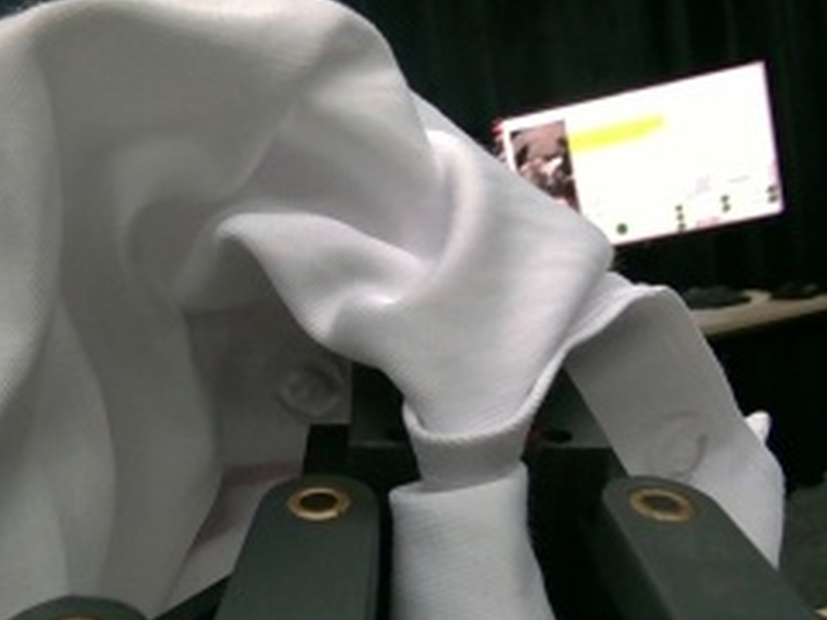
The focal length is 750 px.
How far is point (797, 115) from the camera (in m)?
2.19
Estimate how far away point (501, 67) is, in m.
2.04
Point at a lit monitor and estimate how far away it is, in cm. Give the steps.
Location: (656, 153)
Opposite edges: (627, 93), (658, 234)
Size in pixels = sqrt((658 - 627)**2 + (234 - 93)**2) = 144 px
True size ~ 33.9 cm
Distance = focal length * true size / size in pixels = 750 * 33.9 / 144 = 176.6 cm
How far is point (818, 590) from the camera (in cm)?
183.9
